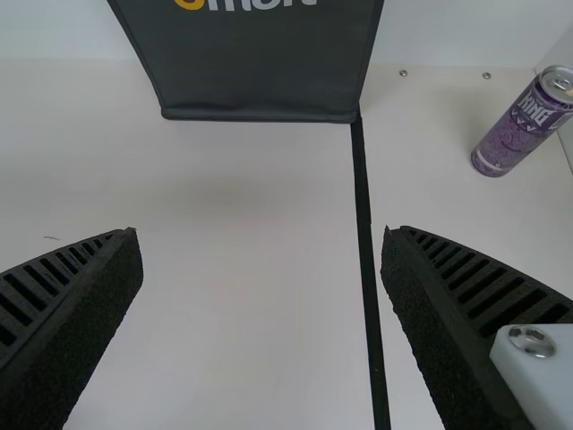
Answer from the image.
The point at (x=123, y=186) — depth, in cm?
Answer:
~48.9 cm
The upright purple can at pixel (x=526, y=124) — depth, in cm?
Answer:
~40.7 cm
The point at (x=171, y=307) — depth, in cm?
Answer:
~42.2 cm
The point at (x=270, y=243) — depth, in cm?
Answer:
~45.8 cm
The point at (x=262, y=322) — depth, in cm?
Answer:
~41.6 cm
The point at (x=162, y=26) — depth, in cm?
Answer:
~39.5 cm
